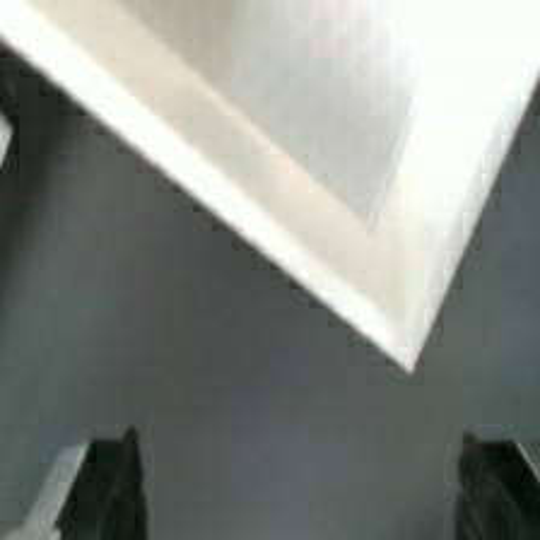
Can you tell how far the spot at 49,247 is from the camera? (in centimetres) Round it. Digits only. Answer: 13
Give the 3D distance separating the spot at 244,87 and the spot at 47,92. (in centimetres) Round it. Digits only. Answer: 6
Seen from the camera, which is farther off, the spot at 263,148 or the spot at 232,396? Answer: spot at 232,396
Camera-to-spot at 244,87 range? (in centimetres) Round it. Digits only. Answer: 12
